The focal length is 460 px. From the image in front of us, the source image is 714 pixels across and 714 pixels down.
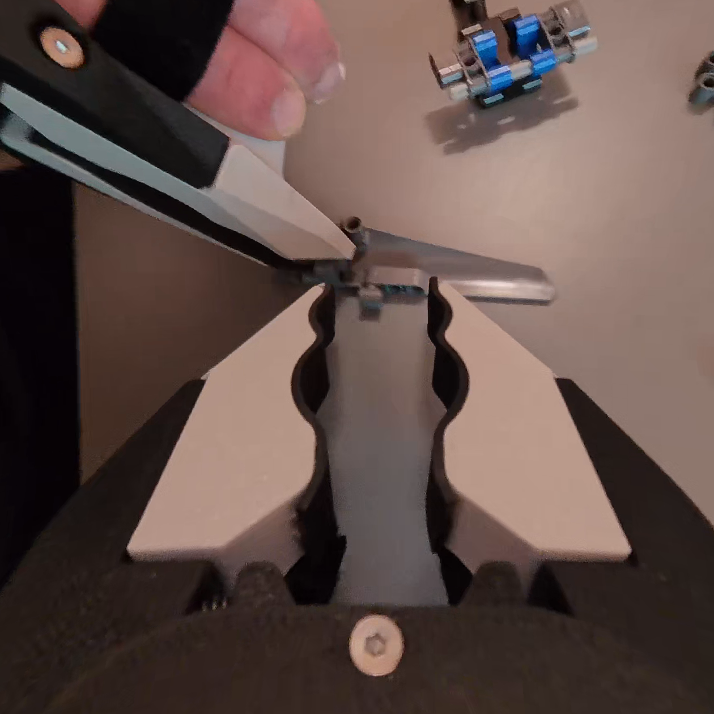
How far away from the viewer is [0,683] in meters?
0.054

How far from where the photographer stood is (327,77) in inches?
5.20

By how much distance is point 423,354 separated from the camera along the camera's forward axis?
0.542 feet

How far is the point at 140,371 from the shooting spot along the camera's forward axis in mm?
187

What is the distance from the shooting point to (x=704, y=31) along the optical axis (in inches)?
6.49

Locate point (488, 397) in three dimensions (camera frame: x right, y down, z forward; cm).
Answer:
(2.6, 0.8, 8.8)

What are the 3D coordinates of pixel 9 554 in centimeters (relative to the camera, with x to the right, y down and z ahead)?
(-19.1, 10.8, 27.3)

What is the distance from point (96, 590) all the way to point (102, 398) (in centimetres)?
14.4

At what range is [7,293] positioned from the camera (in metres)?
0.305

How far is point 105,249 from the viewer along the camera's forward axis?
20.3 centimetres

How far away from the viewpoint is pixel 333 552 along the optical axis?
159 millimetres

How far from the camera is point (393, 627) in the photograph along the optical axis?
0.054 meters

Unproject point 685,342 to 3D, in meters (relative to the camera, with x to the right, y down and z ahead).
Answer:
(0.111, -0.005, 0.147)

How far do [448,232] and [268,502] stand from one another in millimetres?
133
